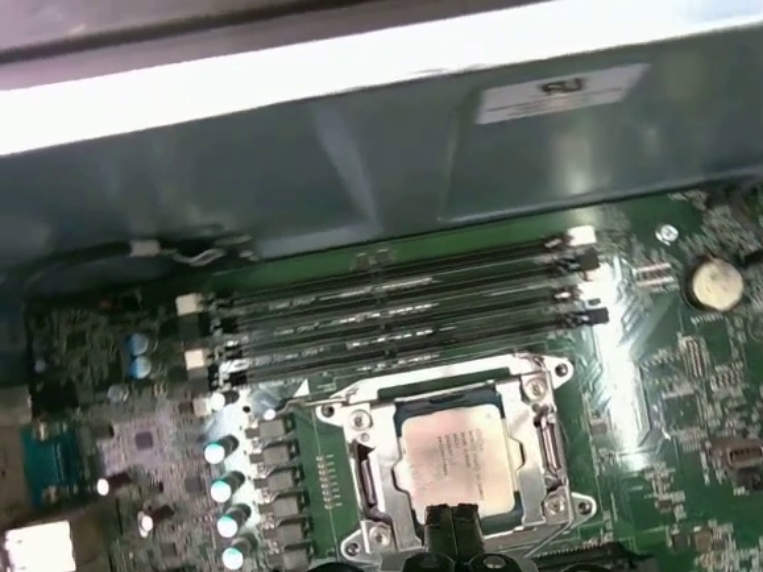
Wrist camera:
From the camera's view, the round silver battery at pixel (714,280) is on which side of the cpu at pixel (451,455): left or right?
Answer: Right
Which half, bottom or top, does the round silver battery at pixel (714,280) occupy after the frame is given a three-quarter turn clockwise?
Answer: Top
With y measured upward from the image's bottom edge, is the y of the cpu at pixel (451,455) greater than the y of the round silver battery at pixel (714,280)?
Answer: No
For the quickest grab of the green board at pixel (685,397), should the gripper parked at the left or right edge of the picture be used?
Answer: Right
